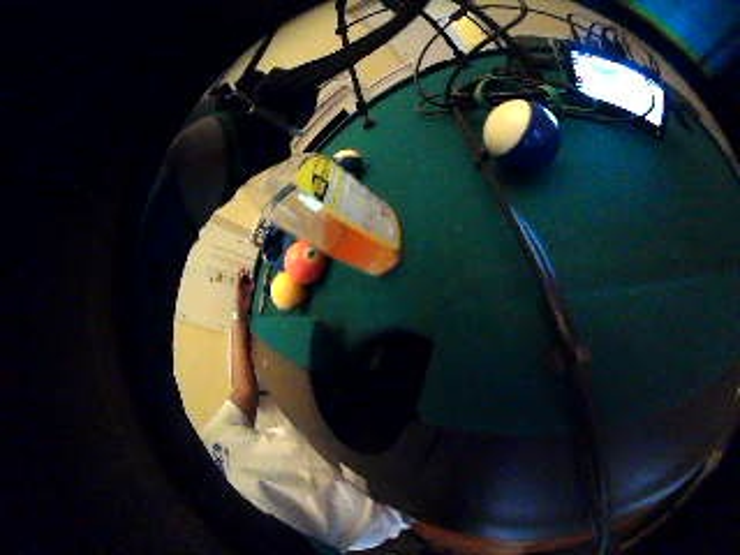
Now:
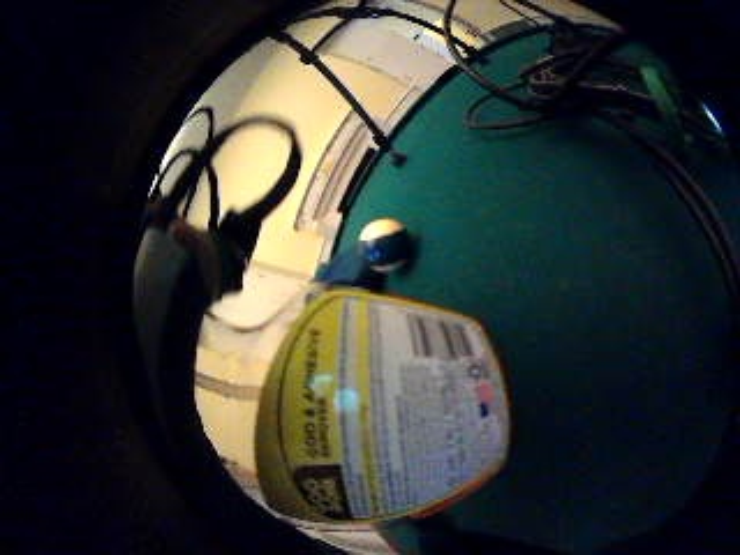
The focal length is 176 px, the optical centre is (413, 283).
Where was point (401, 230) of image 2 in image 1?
[359, 157]
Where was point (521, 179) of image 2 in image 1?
[425, 135]
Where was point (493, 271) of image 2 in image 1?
[398, 168]
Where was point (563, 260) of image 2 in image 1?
[425, 158]
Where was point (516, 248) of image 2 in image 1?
[410, 159]
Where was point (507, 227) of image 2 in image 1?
[410, 153]
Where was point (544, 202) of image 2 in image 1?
[428, 142]
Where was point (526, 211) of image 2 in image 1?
[420, 146]
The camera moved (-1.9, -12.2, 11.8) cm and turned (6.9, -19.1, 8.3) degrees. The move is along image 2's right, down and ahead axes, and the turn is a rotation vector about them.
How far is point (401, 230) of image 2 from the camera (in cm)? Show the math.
Match in image 1: (359, 157)
Lens distortion: too large to triangulate
Depth by eye: about 18.0 cm
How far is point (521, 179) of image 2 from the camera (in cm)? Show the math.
Match in image 1: (425, 135)
Lens distortion: too large to triangulate
Depth by eye: about 9.9 cm
